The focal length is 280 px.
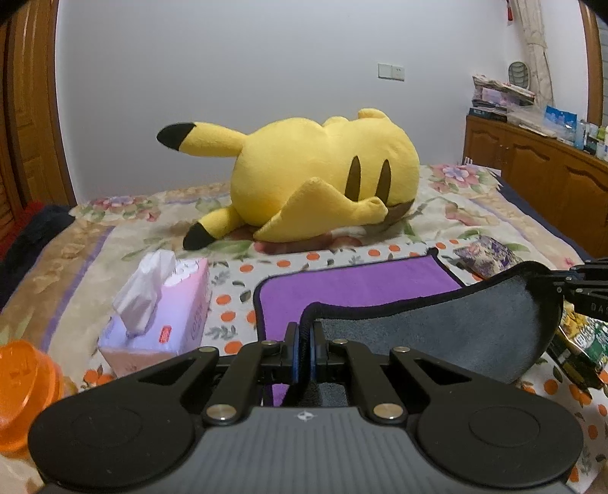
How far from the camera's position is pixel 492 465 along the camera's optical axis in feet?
0.11

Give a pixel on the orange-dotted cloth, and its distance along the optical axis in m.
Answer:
(236,274), 0.415 m

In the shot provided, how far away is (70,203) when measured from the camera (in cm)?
123.7

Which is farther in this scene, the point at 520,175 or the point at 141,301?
the point at 520,175

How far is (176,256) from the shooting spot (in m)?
0.50

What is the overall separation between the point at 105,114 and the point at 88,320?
147.3 centimetres

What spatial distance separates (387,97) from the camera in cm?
140.4

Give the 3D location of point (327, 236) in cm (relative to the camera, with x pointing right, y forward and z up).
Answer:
(3.9, 53.1, 4.9)

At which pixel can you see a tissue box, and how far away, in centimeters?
(160, 304), 26.1 centimeters

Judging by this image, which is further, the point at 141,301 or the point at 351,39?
the point at 351,39

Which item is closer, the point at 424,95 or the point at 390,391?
the point at 390,391

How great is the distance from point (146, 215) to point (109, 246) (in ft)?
0.56

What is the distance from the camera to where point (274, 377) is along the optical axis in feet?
0.32

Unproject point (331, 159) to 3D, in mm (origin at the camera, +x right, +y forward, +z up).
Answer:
(45, 494, 190)

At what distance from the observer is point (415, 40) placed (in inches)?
47.64

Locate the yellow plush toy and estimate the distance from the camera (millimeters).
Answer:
(323, 182), 414 millimeters

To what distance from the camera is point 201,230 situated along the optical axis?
52.0 centimetres

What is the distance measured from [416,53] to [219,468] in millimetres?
1905

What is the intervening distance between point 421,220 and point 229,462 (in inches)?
25.41

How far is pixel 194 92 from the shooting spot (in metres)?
1.21

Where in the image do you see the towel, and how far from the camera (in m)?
[353, 281], 0.390 m
